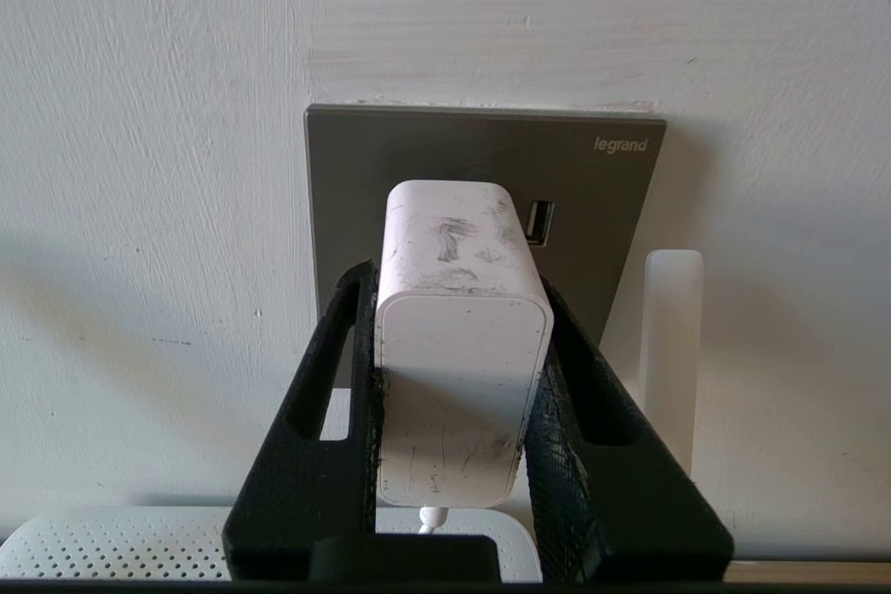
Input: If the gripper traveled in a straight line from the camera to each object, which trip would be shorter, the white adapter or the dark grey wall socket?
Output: the white adapter
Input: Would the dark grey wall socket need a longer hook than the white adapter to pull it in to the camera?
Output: yes
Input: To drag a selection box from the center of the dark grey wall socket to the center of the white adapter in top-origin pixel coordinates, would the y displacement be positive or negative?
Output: positive
